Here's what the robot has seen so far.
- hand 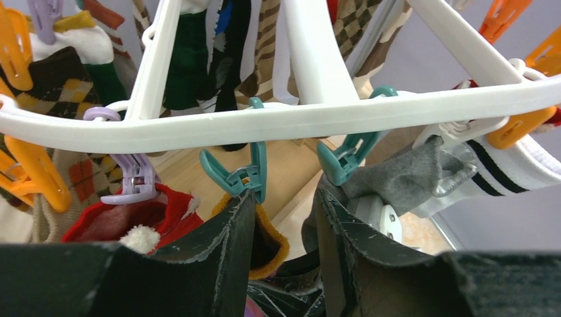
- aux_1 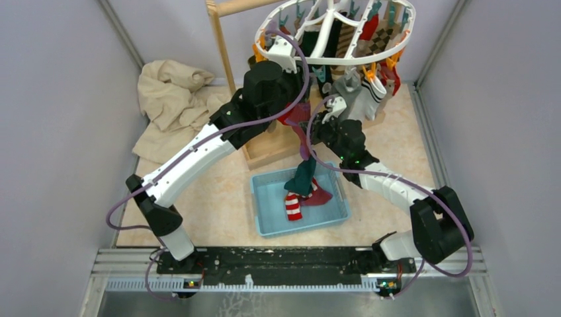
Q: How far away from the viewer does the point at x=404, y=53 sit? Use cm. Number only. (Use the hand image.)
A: 68.2
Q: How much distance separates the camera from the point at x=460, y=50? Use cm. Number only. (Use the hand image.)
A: 17.9
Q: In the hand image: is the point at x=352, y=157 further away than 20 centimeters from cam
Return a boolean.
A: False
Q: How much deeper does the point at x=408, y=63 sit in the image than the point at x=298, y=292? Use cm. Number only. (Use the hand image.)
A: 44.2
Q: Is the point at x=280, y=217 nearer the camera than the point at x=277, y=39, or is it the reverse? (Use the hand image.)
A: point at x=277, y=39
